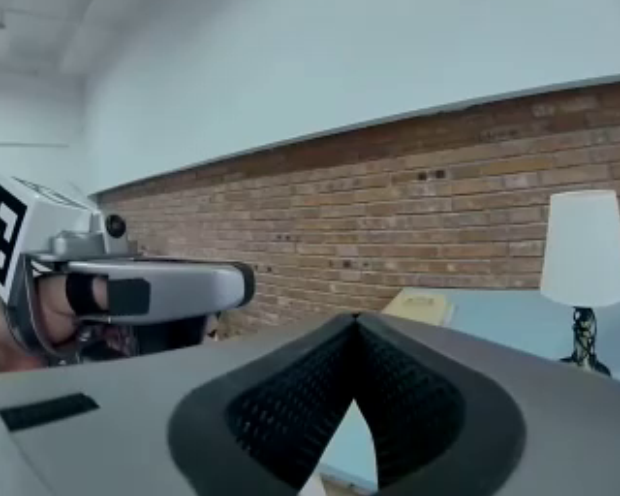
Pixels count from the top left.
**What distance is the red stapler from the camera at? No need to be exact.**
Not found

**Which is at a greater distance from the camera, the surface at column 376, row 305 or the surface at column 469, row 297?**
The surface at column 376, row 305

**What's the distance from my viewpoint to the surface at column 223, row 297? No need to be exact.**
17 cm

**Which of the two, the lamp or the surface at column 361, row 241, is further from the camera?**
The surface at column 361, row 241

